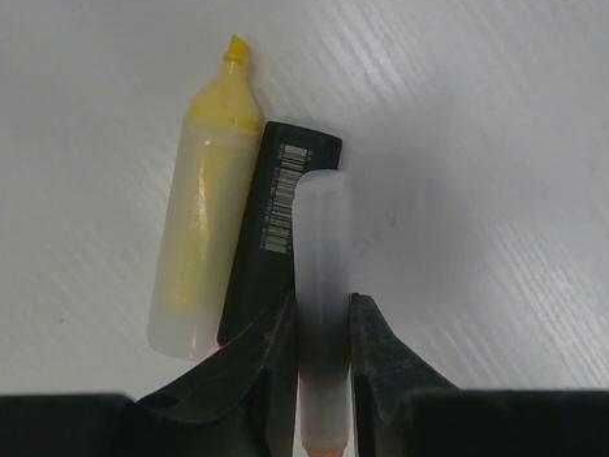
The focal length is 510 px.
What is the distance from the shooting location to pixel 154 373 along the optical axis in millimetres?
183

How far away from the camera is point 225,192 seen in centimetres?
15.7

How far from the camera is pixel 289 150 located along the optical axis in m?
0.151

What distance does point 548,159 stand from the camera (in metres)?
0.149

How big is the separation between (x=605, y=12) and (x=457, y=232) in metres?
0.075

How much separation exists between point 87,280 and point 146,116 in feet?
0.199

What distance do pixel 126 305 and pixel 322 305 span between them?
0.082 meters

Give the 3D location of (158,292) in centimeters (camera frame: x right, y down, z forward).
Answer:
(-4.8, 2.1, 17.0)

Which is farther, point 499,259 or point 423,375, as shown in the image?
point 499,259

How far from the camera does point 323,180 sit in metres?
0.126

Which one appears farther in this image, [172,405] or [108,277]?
[108,277]

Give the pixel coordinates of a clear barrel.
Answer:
(323, 306)

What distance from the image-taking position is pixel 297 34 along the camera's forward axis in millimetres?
155

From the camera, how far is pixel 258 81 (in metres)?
0.158

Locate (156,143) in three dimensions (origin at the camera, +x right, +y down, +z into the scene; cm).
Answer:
(-4.7, -2.7, 16.7)

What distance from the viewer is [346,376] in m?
0.137

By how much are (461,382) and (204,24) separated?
140 millimetres

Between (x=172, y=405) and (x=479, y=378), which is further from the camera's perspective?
(x=479, y=378)
